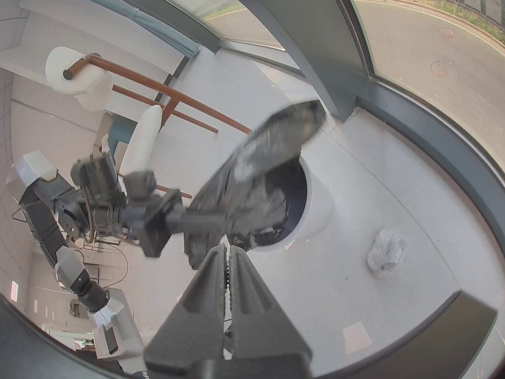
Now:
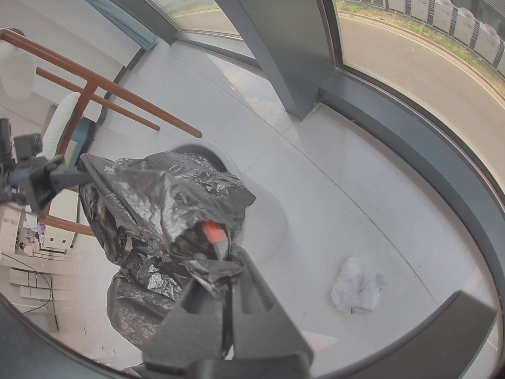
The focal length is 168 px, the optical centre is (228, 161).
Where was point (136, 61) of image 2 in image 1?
[182, 69]
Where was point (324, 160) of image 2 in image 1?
[362, 154]
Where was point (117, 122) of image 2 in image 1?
[173, 126]
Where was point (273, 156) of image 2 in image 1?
[321, 152]
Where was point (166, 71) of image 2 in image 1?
[214, 78]
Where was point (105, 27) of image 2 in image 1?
[148, 40]
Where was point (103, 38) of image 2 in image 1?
[148, 50]
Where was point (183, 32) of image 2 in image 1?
[226, 41]
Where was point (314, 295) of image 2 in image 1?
[355, 261]
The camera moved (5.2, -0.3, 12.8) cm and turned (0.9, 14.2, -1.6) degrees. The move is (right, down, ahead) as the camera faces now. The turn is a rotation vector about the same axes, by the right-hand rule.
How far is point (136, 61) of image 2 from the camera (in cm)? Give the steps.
Match in image 1: (182, 69)
Lens distortion: too large to triangulate
Depth: about 193.7 cm
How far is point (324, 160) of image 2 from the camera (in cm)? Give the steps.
Match in image 1: (362, 154)
Lens distortion: too large to triangulate
Depth: about 34.1 cm
